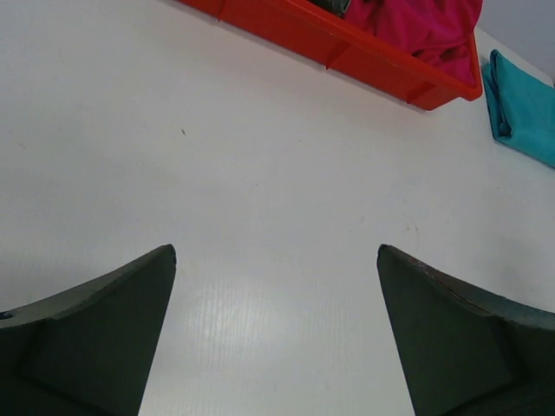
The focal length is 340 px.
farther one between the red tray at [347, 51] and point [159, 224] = The red tray at [347, 51]
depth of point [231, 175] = 33.9 centimeters
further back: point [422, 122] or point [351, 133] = Point [422, 122]
